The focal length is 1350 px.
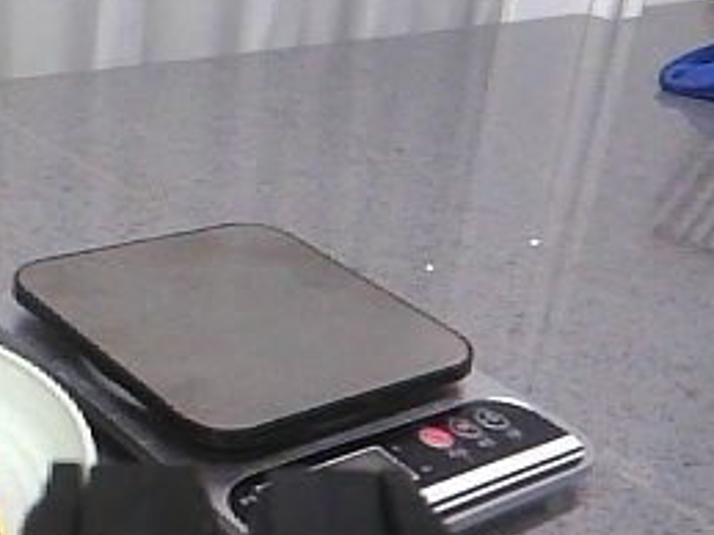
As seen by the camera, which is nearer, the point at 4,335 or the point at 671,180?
the point at 4,335

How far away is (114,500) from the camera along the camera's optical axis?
4.13 inches

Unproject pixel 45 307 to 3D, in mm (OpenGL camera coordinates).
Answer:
(-115, -15, -493)

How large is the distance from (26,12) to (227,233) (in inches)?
13.26

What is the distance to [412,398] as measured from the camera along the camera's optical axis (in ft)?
1.572

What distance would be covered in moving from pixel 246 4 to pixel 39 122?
8.54 inches

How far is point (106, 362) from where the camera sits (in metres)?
0.463

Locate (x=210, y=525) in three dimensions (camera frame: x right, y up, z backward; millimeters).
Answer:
(-11, -20, -104)

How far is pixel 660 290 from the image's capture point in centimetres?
66.7

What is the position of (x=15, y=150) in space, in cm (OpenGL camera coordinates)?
(-18.8, 6.5, -73.2)

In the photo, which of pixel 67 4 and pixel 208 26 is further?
pixel 208 26

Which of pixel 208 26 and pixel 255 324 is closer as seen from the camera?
pixel 255 324

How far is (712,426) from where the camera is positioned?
546 millimetres

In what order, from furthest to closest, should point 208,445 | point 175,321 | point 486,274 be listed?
point 486,274, point 175,321, point 208,445

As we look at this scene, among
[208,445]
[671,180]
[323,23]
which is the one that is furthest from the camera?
[323,23]

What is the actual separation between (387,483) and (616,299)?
0.550 metres

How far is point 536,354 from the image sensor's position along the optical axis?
58.2 cm

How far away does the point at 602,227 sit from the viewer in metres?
0.737

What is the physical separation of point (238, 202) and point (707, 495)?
302 millimetres

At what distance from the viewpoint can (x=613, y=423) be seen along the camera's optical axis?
53.4 cm

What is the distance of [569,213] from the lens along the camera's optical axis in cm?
74.9

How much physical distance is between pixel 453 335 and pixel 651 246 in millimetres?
247

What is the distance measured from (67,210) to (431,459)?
28.5 cm
